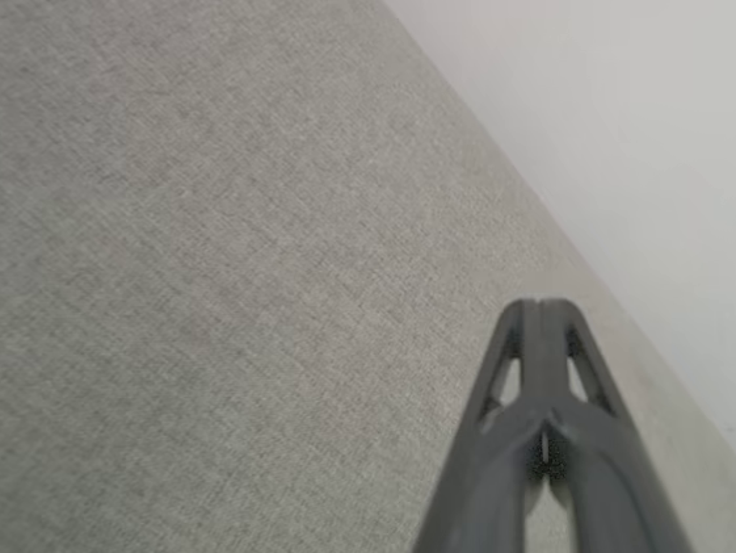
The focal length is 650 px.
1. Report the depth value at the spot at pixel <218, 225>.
About 23.4 centimeters
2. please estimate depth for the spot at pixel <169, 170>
About 23.2 centimeters
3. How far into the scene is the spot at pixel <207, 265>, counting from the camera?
About 22.4 centimeters
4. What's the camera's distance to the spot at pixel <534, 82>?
About 58.1 centimeters
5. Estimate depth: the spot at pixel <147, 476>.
About 18.7 centimeters
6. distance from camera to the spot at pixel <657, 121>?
About 56.3 centimeters
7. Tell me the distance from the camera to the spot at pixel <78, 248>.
About 20.1 centimeters
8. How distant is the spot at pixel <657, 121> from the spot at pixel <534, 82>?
About 12.3 centimeters
